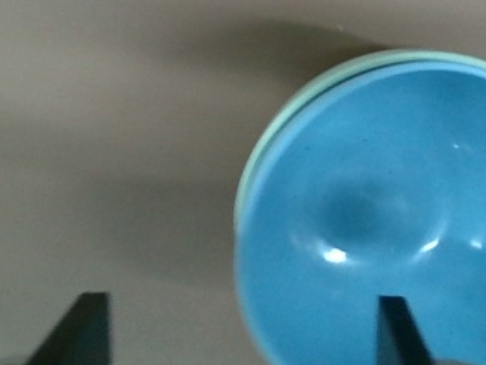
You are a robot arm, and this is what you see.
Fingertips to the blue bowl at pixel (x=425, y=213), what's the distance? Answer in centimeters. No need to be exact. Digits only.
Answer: 13
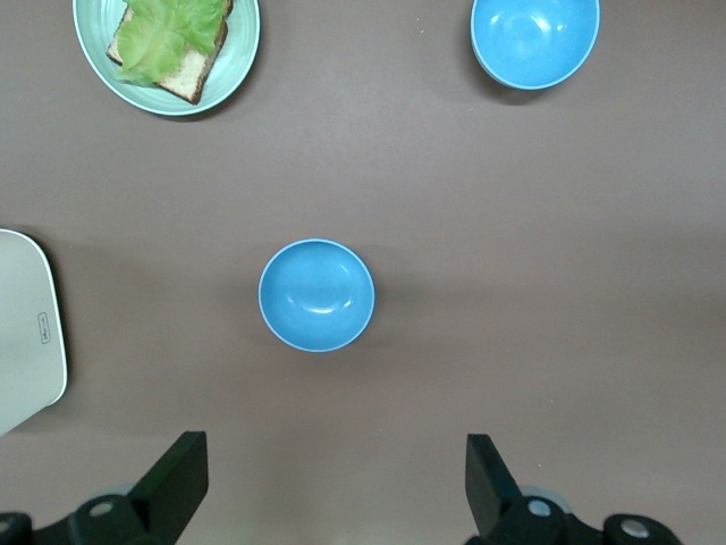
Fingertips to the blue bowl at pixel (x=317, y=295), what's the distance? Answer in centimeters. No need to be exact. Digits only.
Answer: 39
